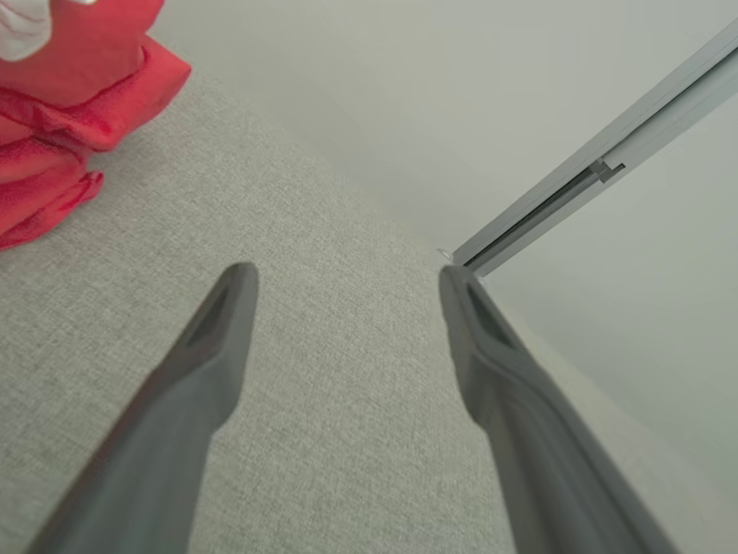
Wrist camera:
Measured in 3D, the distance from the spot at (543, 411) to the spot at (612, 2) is 638 mm.
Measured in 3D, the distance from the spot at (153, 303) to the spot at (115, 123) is 74 mm.
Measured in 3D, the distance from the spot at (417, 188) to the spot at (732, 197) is 433 mm.
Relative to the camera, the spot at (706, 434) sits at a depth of 911 mm.
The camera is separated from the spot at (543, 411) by 72 mm.
